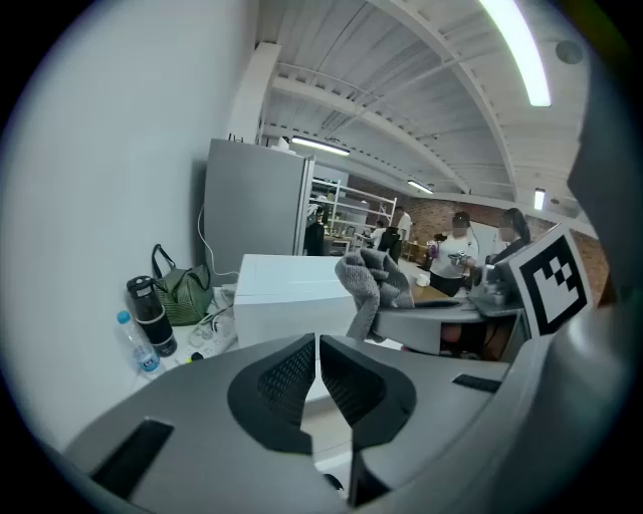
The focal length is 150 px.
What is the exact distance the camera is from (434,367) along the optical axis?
4.8 centimetres

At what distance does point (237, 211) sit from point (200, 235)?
25.0 centimetres

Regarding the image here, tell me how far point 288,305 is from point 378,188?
4.90 metres

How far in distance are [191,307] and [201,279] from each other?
10.5 cm

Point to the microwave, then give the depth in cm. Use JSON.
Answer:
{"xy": [285, 296], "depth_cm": 32.5}

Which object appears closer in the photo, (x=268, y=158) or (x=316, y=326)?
(x=316, y=326)

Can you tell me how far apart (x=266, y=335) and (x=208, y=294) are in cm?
33.4

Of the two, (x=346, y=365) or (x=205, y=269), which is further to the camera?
(x=205, y=269)

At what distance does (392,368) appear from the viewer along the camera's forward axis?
54 millimetres

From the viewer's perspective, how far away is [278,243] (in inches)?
33.34

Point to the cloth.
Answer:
[374, 281]

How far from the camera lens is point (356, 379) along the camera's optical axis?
62 mm

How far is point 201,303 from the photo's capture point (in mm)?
430

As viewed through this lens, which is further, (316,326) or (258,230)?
(258,230)

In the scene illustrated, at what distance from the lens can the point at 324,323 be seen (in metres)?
0.37

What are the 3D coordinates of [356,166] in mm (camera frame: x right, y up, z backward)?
(916, 2317, -3627)

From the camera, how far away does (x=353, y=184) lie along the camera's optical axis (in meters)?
4.09

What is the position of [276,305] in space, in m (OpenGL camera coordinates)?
(-0.094, -0.110, -0.304)

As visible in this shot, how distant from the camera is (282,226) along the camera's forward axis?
0.83m
